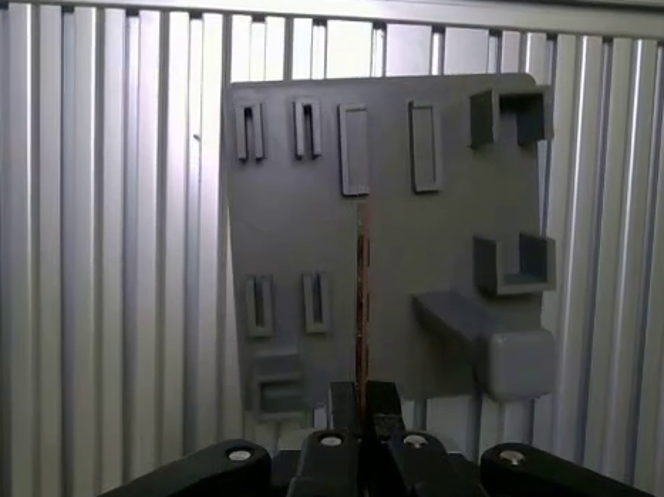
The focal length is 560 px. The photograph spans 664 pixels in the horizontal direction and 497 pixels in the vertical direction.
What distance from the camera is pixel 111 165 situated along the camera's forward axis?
0.352 meters

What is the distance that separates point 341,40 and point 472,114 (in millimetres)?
98

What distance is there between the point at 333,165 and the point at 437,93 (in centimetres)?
8.3

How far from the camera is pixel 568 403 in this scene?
0.407 m

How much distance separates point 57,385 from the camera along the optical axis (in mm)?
363

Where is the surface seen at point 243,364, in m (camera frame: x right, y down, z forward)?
(-0.058, 0.076, 0.370)

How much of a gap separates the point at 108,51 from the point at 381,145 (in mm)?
183

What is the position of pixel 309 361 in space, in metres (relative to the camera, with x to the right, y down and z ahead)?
(-0.015, 0.075, 0.376)

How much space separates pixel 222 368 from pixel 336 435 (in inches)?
10.41

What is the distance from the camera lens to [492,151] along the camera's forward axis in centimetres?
37.4

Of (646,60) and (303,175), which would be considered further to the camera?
(646,60)

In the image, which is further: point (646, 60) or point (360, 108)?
point (646, 60)

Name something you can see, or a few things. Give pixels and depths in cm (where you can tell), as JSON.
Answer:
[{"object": "tray", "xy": [427, 252], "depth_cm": 37.5}, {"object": "dark ram", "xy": [364, 294]}]

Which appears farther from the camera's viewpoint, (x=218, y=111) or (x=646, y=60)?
(x=646, y=60)

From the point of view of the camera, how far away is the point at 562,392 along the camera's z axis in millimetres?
405

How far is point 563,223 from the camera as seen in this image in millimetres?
392

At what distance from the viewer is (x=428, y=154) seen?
0.362 meters

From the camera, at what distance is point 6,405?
0.364 metres
